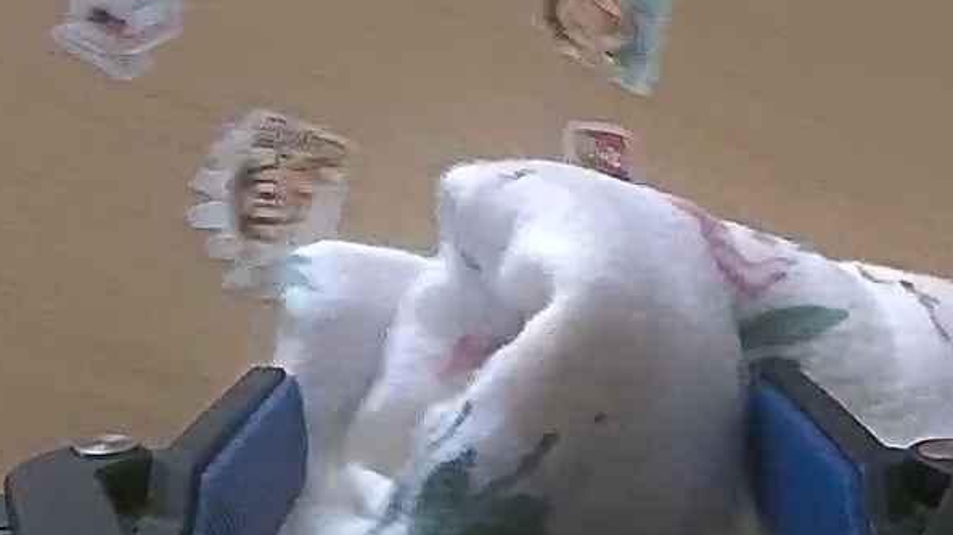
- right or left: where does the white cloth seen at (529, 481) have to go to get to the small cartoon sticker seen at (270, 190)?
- left
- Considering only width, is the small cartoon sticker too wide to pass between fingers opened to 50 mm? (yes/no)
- no
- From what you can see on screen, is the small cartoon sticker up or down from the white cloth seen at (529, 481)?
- up
